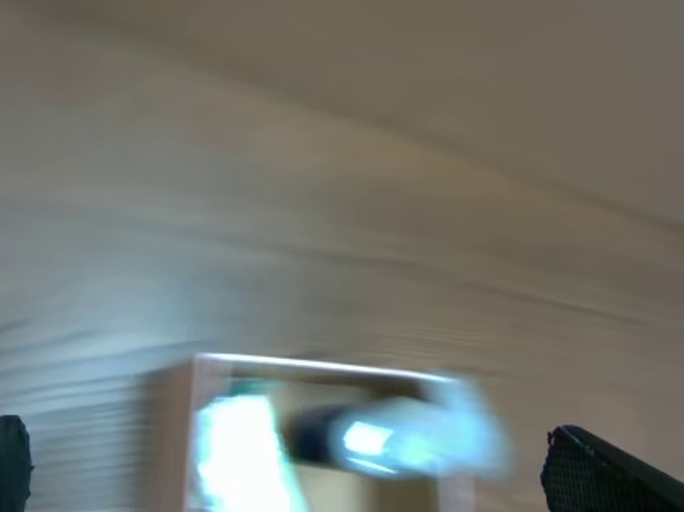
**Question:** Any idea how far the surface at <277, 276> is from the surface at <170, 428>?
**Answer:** approx. 15.1cm

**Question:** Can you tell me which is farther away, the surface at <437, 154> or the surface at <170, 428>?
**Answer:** the surface at <437, 154>

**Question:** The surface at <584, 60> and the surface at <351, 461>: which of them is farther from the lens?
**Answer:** the surface at <584, 60>

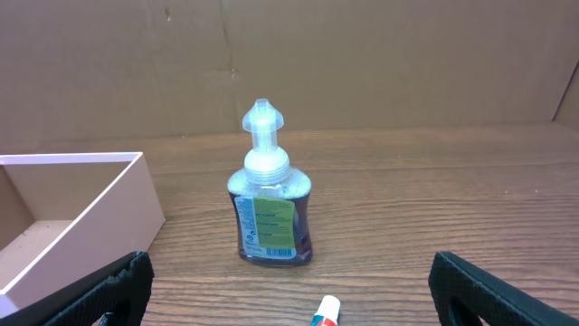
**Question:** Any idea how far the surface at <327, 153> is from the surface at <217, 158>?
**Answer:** approx. 20.0cm

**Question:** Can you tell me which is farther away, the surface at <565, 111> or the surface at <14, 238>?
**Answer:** the surface at <565, 111>

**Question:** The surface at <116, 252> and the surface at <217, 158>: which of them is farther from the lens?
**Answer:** the surface at <217, 158>

